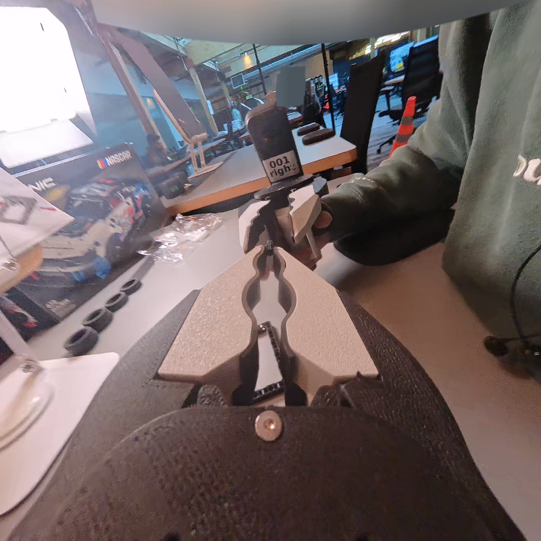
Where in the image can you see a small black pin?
[269,246]

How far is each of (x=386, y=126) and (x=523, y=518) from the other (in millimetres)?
4783

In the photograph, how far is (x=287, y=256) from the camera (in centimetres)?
12.1

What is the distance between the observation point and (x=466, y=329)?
213 millimetres

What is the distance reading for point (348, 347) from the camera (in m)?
0.072

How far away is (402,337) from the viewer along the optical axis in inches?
8.88

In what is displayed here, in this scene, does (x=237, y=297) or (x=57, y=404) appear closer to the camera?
(x=237, y=297)

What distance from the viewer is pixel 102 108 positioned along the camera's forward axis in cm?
405.9

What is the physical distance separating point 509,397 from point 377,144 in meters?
3.885

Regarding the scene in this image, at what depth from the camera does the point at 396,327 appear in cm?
23.6

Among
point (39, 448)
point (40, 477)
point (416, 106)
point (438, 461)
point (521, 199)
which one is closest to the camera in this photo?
point (438, 461)

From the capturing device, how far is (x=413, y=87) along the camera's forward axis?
2663 mm

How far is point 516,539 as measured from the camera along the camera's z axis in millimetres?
40

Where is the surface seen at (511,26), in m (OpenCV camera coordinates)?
(0.181, -0.183, 0.170)

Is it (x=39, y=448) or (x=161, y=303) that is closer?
(x=39, y=448)

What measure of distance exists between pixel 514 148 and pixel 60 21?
627mm

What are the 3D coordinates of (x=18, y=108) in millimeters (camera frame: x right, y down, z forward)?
(-519, -334, 467)

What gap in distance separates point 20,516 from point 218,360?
313mm
